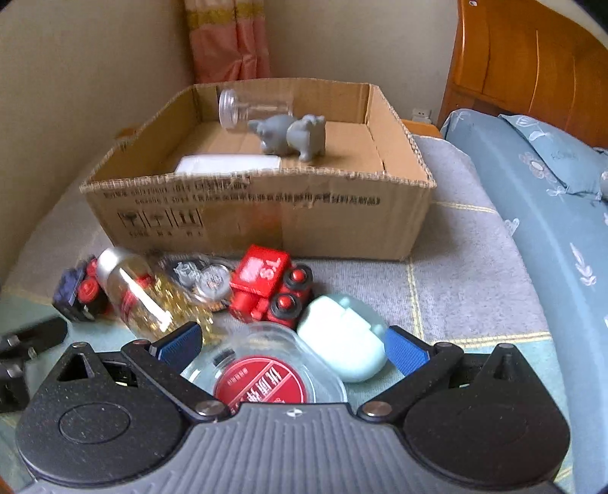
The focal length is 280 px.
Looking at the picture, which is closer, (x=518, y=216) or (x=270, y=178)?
(x=270, y=178)

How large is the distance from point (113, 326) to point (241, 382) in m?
0.127

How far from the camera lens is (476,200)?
27.1 centimetres

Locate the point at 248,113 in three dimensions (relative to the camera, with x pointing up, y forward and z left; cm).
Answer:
(18.7, 32.1, 6.0)

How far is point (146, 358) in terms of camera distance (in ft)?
0.252

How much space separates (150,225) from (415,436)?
20.5 cm

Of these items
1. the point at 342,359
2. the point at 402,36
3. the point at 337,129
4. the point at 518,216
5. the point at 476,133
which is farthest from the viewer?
the point at 402,36

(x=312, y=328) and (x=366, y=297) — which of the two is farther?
(x=366, y=297)

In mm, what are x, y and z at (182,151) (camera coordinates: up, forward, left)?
(131, 302, 137)

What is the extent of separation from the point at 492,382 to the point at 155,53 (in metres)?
0.826

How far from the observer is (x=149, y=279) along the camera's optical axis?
15.6cm

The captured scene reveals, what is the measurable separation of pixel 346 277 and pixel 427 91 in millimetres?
1138

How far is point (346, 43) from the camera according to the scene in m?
0.828

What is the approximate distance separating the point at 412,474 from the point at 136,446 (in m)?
0.051

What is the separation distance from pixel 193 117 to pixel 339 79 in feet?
2.842

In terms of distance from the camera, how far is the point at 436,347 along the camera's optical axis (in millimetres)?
91

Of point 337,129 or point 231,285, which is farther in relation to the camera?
point 337,129

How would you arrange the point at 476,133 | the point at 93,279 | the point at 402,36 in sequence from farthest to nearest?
the point at 402,36 → the point at 476,133 → the point at 93,279

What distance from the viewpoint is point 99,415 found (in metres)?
0.045

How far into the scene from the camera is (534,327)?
0.172 meters

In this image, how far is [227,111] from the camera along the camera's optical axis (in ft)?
0.992

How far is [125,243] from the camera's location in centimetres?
20.5

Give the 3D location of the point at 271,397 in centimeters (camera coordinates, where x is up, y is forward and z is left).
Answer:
(-6.3, 11.9, 1.1)
